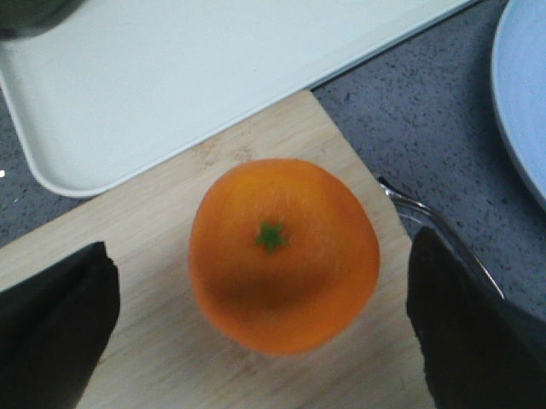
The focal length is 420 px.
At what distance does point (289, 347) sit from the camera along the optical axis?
5.66 inches

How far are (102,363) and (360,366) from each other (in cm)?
10.9

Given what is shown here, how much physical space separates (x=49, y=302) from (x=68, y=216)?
0.141 m

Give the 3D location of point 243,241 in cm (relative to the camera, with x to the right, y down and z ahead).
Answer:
(-1.0, 1.9, 14.3)

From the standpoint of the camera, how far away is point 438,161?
227 mm

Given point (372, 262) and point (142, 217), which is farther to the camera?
point (142, 217)

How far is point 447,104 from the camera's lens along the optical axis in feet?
0.791

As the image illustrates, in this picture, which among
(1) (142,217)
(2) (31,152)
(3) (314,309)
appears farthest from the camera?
(2) (31,152)

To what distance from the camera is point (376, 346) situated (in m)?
0.178

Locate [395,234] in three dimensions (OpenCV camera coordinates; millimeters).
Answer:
(57, 23, 196)

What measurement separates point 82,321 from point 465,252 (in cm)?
17.6

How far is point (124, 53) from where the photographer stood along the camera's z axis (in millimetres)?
262

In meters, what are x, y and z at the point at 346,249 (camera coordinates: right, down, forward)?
(0.025, 0.022, 0.145)

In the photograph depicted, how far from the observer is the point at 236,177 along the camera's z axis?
0.157m

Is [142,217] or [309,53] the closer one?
[142,217]

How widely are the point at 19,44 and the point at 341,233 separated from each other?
24.7cm

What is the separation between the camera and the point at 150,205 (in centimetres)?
20.7

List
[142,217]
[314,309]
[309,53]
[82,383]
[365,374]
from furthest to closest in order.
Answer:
[309,53] → [142,217] → [365,374] → [314,309] → [82,383]

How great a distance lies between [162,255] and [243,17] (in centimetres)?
16.1

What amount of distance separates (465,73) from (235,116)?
5.43 inches

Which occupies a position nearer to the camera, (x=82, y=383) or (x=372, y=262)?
(x=82, y=383)

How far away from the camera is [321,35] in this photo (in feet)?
0.845

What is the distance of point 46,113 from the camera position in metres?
0.247
